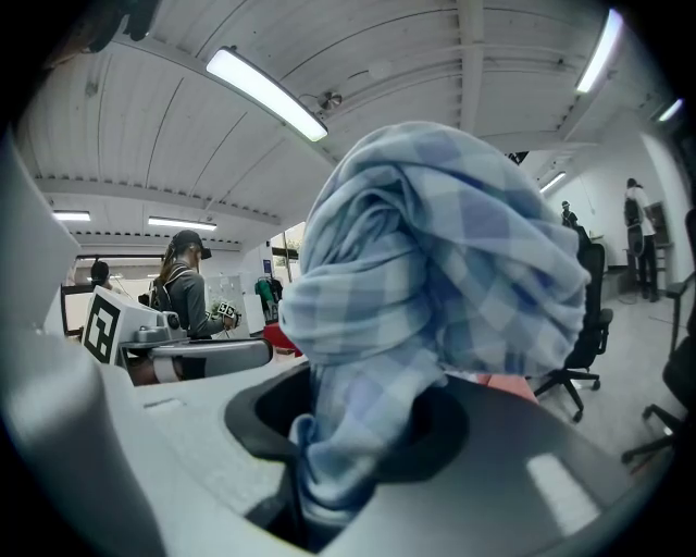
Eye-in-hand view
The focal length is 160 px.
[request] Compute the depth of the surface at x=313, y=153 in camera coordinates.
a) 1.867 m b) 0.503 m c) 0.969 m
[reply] a) 1.867 m
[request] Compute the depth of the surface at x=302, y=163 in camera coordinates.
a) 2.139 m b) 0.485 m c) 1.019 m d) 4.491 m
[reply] a) 2.139 m
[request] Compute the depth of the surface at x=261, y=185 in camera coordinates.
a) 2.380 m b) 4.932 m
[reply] a) 2.380 m
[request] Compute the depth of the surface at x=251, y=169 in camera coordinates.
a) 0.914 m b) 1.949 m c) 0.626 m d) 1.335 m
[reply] b) 1.949 m
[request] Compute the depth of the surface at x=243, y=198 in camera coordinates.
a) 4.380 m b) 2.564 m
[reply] b) 2.564 m
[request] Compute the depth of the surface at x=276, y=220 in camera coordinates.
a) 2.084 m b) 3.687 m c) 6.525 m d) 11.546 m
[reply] b) 3.687 m
